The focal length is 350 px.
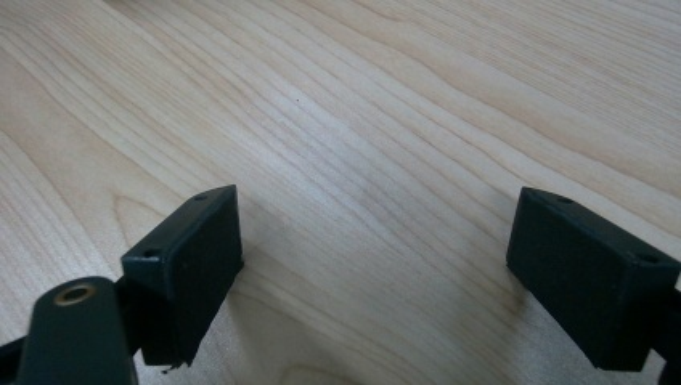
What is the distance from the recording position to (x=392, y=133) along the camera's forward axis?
0.122m

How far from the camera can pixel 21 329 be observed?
9.2 cm

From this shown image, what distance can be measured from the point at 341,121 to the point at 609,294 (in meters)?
0.091

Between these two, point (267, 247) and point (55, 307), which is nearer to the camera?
point (55, 307)

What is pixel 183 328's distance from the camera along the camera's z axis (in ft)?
0.208

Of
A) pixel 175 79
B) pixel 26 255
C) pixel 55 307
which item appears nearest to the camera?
pixel 55 307

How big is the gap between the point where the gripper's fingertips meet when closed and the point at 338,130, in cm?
3.2

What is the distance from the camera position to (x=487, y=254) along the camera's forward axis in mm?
102

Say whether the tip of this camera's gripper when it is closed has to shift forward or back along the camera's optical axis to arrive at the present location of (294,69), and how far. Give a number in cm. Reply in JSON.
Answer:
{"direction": "forward", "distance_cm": 2.5}

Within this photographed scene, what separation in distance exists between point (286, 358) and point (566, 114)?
125mm

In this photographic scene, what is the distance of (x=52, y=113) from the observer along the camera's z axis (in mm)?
128

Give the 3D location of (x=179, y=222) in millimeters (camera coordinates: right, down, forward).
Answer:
(-32, 6, 70)

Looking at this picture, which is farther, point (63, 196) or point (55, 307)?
point (63, 196)

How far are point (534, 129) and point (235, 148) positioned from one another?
0.105 metres

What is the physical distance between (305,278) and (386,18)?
0.384ft

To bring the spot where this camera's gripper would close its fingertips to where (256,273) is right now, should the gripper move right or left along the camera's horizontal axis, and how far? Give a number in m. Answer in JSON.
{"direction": "left", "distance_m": 0.033}

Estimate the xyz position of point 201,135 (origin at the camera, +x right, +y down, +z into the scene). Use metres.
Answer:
(-0.049, -0.020, 0.123)

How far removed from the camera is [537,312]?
0.094 meters

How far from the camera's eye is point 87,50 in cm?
14.4

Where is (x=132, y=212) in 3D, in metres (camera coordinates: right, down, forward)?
(-0.065, 0.006, 0.109)

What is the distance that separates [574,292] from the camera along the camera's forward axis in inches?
2.73

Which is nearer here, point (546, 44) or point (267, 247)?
point (267, 247)

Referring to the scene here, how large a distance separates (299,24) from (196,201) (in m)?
0.103

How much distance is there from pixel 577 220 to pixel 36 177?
0.513 ft

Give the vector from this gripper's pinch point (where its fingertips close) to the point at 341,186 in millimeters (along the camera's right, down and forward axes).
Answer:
(-8, -8, 1)

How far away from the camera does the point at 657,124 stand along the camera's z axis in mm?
124

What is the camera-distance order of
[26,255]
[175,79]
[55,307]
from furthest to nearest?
1. [175,79]
2. [26,255]
3. [55,307]
